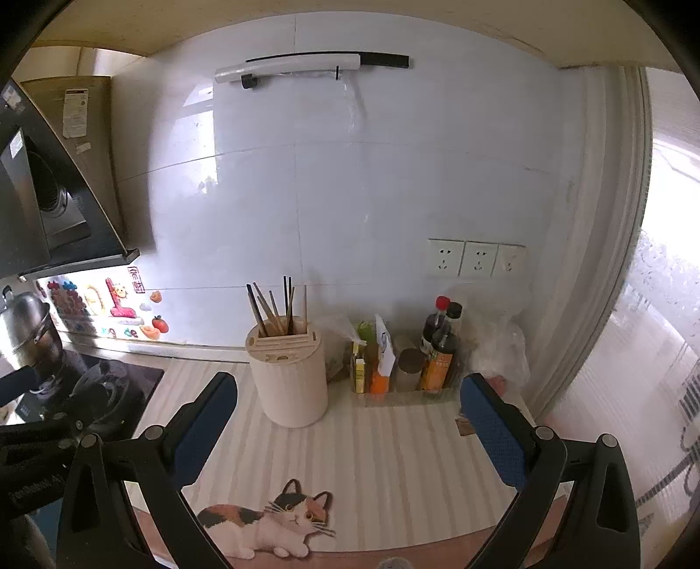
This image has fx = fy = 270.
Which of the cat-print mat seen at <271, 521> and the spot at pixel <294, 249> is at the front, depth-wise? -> The cat-print mat seen at <271, 521> is in front.
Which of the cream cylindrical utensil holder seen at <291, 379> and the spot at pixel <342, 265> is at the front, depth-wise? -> The cream cylindrical utensil holder seen at <291, 379> is in front.
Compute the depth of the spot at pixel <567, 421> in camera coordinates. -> That's 476 millimeters.
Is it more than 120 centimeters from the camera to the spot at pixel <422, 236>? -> No
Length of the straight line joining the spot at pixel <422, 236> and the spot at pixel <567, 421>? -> My estimate is 608 millimeters.
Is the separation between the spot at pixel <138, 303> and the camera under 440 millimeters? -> No
